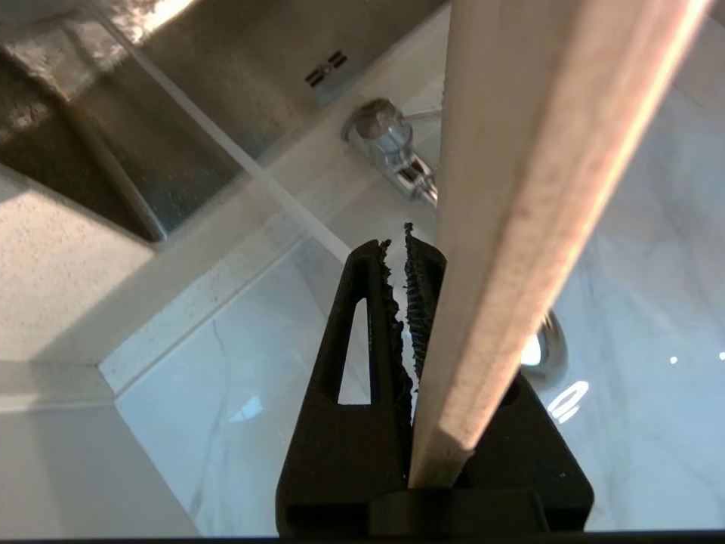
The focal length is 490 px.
From the camera, how far is the spot at pixel (385, 195)?
Answer:
0.560 metres
How far is the spot at pixel (287, 357) from where the picture was taken?
Answer:
0.541 metres
What depth does the camera see the spot at pixel (152, 270) at?
Answer:
0.490 metres
Give me the depth of the spot at pixel (205, 411).
Answer:
0.540 metres
